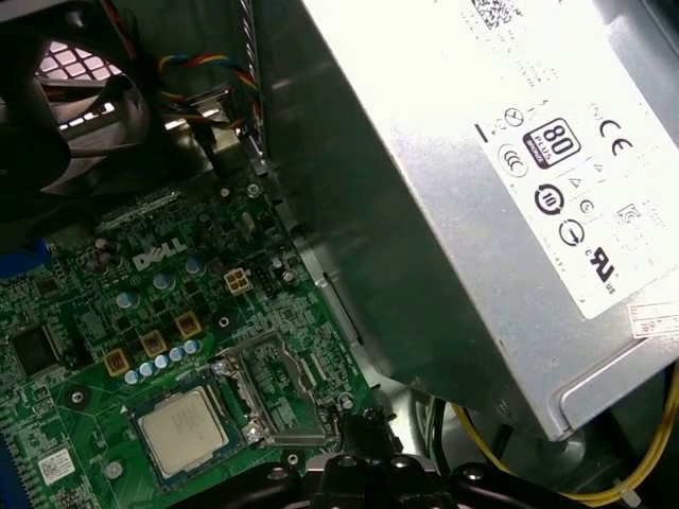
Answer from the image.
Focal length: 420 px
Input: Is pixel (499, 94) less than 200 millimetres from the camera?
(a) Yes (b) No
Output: (a)
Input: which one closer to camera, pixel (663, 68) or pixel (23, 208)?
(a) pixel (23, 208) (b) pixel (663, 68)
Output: (b)
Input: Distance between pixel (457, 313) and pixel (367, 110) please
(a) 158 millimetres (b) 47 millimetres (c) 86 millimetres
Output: (b)
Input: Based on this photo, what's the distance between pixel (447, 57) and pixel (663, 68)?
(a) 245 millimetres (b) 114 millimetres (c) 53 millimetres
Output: (c)
